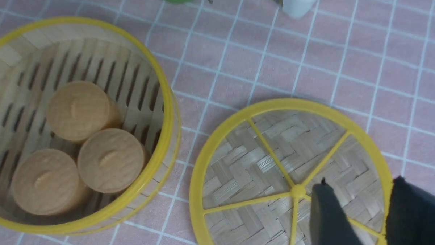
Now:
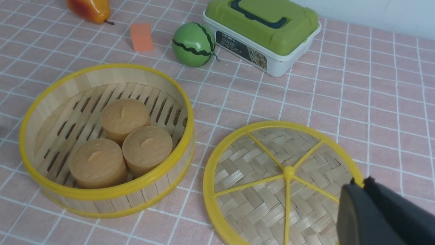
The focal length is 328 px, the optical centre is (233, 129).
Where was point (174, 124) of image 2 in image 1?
[151, 108]
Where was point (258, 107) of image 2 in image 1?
[266, 72]
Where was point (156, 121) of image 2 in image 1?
[127, 103]
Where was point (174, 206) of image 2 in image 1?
[155, 219]
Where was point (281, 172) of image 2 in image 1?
[288, 187]
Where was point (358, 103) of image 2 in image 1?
[405, 62]
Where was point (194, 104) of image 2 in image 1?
[179, 68]
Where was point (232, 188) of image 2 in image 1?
[225, 205]
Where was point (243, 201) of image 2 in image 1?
[238, 224]
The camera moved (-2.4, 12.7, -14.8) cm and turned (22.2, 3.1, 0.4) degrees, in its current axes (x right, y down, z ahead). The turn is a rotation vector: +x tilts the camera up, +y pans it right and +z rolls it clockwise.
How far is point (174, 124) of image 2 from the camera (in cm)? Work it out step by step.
Same point in image 1: (151, 108)
Lens distortion: small
Corrected for the turn = (151, 108) rotated by (-22.2, -3.1, -0.4) degrees = (127, 240)
Shift in y = 240 − 124 = 116 px
Pixels from centre = 240 − 129 = 111 px
Depth = (focal length × move down − pixels from centre × move ahead) / shift = (328 × 12.7 − 111 × (-14.8)) / 116 = (4165.6 − (-1642.8)) / 116 = 5808.4 / 116 = 50.1 cm
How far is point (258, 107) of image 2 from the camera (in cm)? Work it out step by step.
Same point in image 1: (266, 72)
Lens distortion: small
Corrected for the turn = (266, 72) rotated by (-22.2, -3.1, -0.4) degrees = (248, 201)
Shift in y = 201 − 107 = 94 px
Pixels from centre = 201 − 129 = 72 px
Depth = (focal length × move down − pixels from centre × move ahead) / shift = (328 × 12.7 − 72 × (-14.8)) / 94 = (4165.6 − (-1065.6)) / 94 = 5231.2 / 94 = 55.7 cm
